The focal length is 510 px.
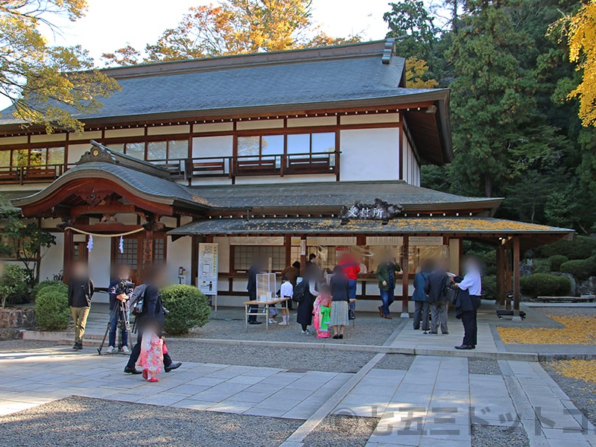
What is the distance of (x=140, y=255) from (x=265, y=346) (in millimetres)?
8058

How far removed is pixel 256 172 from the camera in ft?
57.9

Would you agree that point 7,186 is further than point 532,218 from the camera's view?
No

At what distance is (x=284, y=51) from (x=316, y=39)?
12201 mm

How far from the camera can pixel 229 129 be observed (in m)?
18.0

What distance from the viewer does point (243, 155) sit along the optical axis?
58.8ft

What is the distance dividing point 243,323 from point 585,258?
20.3 metres

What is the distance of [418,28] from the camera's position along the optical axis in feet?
138

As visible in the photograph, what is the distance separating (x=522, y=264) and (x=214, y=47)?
2292cm

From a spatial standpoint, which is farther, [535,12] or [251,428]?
[535,12]

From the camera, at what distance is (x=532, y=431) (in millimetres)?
5108

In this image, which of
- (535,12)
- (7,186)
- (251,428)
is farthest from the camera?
(535,12)

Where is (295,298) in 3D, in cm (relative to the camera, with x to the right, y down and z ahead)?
(-6, 180, 1220)

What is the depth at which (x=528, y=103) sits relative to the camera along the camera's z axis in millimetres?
28837

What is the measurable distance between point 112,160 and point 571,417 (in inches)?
533

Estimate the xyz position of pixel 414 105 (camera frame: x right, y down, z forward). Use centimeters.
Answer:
(362, -367, 1573)

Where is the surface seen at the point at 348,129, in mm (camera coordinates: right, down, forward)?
(1670, -3128, 16829)

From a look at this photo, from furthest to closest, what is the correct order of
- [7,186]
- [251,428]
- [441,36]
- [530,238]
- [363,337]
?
[441,36]
[7,186]
[530,238]
[363,337]
[251,428]

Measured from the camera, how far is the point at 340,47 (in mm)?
21157

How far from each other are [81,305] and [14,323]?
325 cm

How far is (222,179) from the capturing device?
18.1 m

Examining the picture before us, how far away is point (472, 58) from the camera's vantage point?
2950cm

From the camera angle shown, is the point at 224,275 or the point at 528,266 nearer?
the point at 224,275
